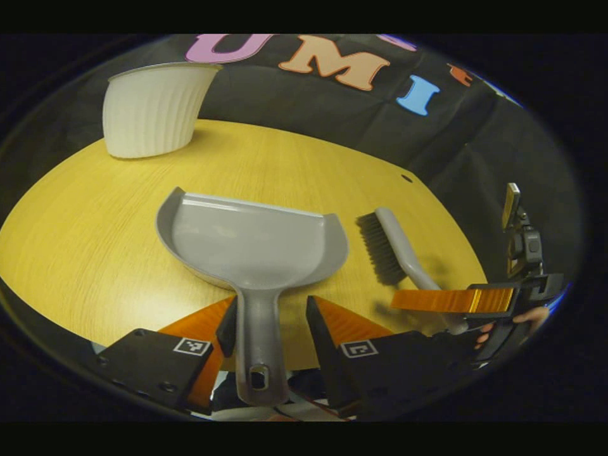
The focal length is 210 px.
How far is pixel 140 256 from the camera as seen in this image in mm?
139

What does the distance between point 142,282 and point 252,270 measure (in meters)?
0.10

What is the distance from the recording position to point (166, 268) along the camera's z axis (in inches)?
5.65

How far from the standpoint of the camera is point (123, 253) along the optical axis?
13.1 centimetres

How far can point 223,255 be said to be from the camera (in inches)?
6.70

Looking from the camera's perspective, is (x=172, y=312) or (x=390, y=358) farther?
(x=172, y=312)

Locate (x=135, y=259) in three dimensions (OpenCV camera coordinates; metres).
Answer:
(-0.151, 0.032, 0.134)

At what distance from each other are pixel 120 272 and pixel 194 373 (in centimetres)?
14.2

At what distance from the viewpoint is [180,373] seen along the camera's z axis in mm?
43

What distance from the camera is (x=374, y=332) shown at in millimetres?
91

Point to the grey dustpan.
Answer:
(248, 237)

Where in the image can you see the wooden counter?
[83, 228]

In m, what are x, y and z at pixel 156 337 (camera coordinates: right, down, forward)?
(-0.065, 0.058, 0.061)

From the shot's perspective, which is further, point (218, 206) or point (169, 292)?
point (218, 206)

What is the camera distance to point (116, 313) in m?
0.09

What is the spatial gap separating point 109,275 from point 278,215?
19.1cm

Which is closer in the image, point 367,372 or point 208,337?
point 367,372

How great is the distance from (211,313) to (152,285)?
0.237ft

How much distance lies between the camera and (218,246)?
6.88 inches
